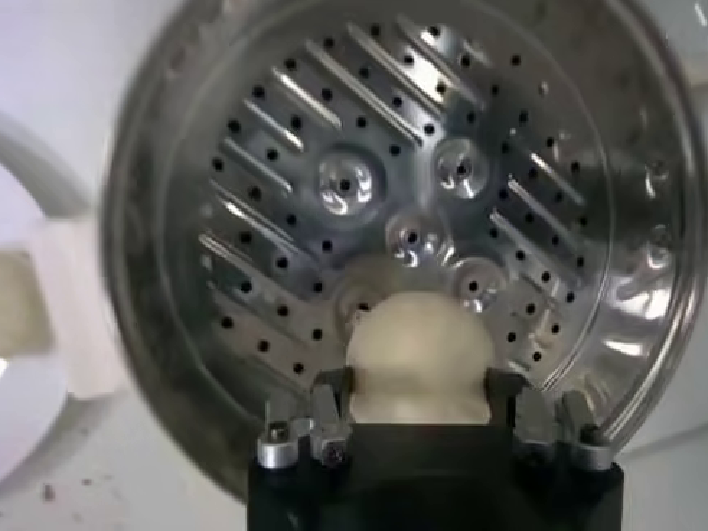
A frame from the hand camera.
> camera to the point at [33, 326] distance pls
In centimetres, please.
Somewhere near 35.6 cm.
> Of the point at [688, 26] and the point at [31, 56], which is a longer way from the camera?
Probably the point at [688, 26].
> What distance separates the point at [153, 354] from the camera (centimetres)?
I'd estimate 22.9 cm.
> Between the point at [29, 39] and the point at [685, 504], what's closest to the camera?
The point at [29, 39] is the nearer one.
